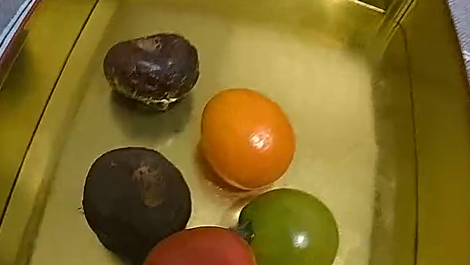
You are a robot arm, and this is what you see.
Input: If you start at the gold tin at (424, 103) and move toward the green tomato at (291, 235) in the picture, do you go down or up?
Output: down
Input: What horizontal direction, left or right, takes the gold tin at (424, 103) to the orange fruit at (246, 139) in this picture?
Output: left
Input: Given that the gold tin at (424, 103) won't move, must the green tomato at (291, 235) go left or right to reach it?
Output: right
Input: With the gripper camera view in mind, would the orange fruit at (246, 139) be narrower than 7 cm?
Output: Yes.
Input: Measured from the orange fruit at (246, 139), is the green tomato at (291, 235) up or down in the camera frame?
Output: down
